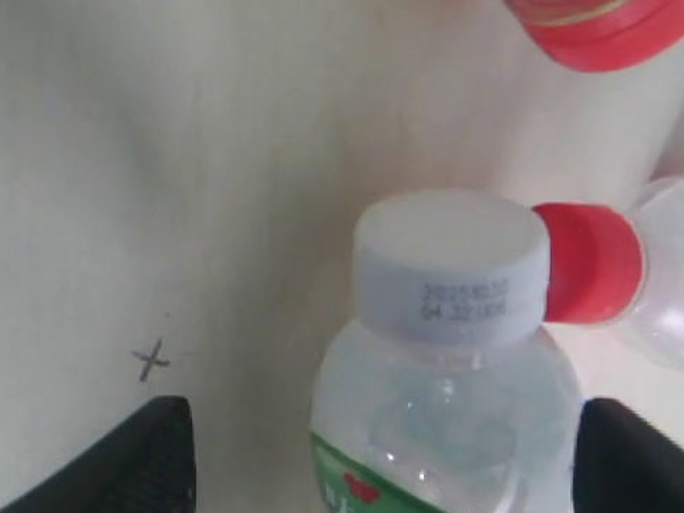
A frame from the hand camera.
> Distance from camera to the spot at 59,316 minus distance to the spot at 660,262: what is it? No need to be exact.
Around -73 millimeters.
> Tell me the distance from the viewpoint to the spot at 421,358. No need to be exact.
Around 138 millimeters.
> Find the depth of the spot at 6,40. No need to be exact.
Around 120 millimeters.
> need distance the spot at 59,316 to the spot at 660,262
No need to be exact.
Around 171 millimeters.
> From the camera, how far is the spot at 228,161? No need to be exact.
Around 149 millimeters.
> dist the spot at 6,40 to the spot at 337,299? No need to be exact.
Around 93 millimeters.
